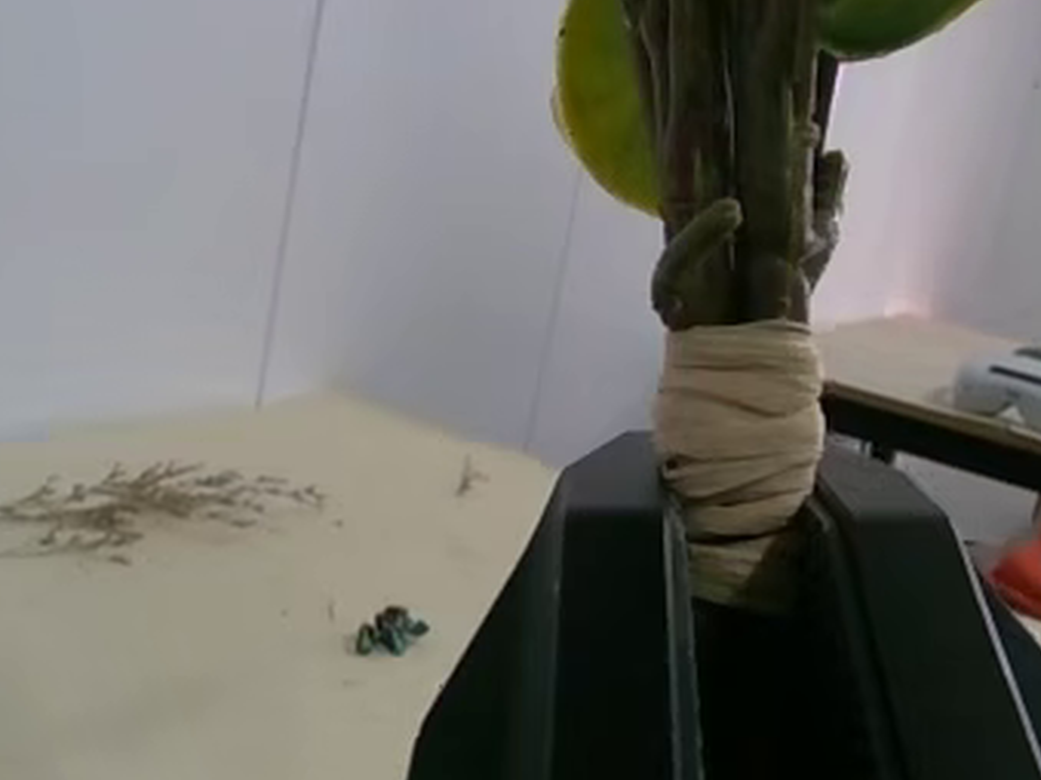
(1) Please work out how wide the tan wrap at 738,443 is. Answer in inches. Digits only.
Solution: 0.4
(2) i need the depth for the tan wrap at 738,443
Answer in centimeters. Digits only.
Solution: 8.2
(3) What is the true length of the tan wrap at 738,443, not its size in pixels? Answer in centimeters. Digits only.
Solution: 1.8
